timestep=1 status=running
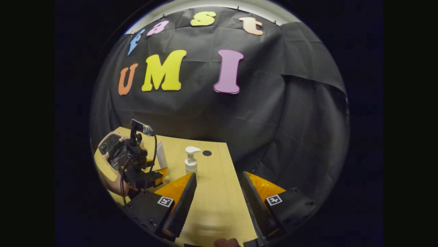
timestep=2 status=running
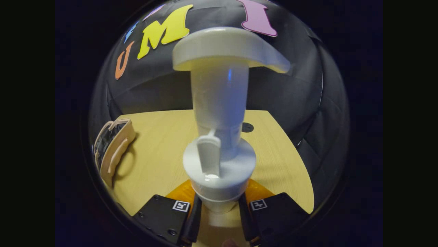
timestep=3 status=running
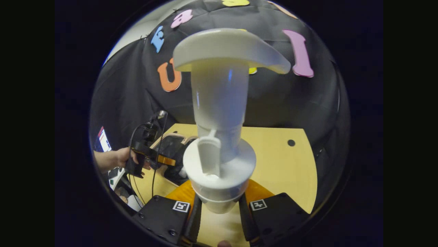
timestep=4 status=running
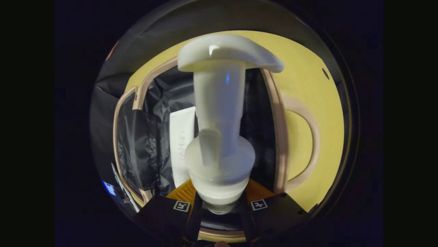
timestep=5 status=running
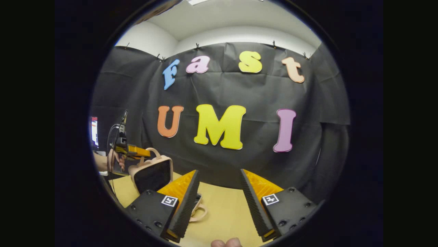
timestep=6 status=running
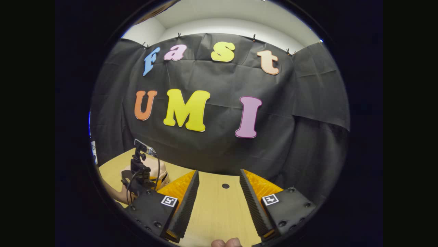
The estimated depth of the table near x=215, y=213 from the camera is 46.0 centimeters.
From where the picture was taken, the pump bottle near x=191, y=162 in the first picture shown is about 38.6 centimeters away.
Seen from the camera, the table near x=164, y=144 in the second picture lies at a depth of 31.1 centimeters.
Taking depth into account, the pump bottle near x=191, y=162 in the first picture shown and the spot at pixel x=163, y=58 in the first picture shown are 79.6 centimeters apart.
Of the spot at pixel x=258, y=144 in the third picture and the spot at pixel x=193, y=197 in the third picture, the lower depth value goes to the spot at pixel x=193, y=197 in the third picture.
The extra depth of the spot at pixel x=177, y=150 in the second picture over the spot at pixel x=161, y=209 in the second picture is 22.9 centimeters.
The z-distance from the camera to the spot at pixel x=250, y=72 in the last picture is 71.8 centimeters.
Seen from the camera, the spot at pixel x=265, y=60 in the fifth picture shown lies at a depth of 66.8 centimeters.
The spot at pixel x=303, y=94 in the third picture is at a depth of 48.7 centimeters.
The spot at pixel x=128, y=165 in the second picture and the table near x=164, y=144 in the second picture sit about 13.5 centimeters from each other.
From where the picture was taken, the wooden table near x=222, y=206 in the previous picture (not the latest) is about 57.9 centimeters away.
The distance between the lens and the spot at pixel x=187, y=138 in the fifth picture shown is 92.6 centimeters.
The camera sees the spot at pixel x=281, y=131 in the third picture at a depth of 64.4 centimeters.
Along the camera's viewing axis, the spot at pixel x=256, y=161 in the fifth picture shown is 72.7 centimeters out.
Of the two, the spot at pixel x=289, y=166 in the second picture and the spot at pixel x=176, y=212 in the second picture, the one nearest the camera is the spot at pixel x=176, y=212 in the second picture.
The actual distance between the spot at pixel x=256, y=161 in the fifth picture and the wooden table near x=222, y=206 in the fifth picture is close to 41.5 centimeters.
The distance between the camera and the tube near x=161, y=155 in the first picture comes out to 41.0 centimeters.
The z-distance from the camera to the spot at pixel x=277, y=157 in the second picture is 25.5 centimeters.
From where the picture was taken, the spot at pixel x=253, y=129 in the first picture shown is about 81.4 centimeters away.
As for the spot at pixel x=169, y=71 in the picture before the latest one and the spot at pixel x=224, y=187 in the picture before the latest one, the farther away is the spot at pixel x=169, y=71 in the picture before the latest one.
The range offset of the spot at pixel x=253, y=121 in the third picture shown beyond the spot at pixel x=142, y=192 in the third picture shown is 34.1 centimeters.
